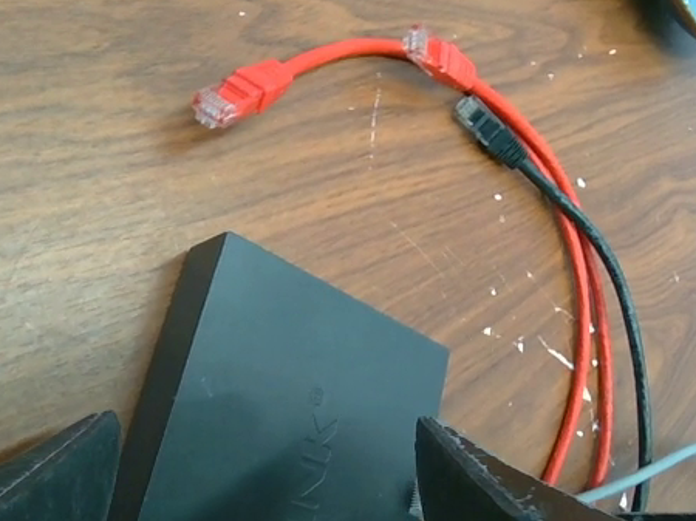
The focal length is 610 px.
- Say the depth of the red plug at (252, 87).
- 19.1 cm
- Do you know how wide the red plug at (252, 87) is?
- 1.3 cm
